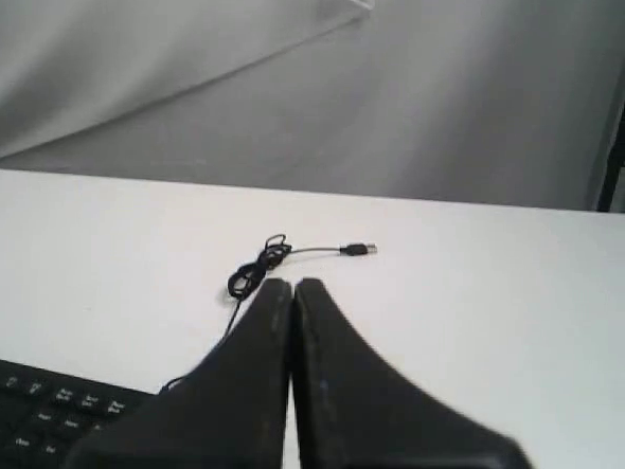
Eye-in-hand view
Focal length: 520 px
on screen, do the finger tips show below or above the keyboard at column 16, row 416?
above
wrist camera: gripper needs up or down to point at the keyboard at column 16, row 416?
down
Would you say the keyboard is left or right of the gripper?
left
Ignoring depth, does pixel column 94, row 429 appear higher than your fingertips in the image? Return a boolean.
false
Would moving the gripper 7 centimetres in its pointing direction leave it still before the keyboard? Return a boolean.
true
